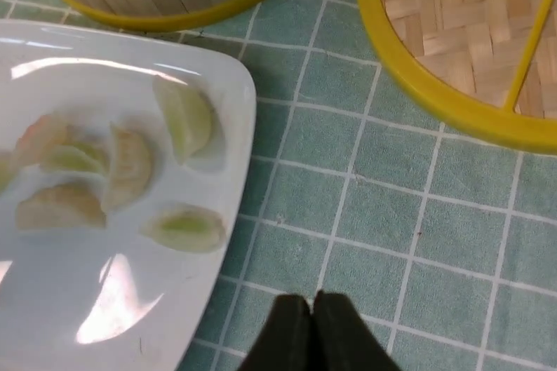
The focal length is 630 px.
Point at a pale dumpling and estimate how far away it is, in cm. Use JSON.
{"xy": [62, 206], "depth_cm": 40.4}
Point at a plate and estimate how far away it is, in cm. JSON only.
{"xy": [74, 346], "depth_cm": 38.7}
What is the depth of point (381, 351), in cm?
9.2
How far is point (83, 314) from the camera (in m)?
0.39
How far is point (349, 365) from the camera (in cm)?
8.7
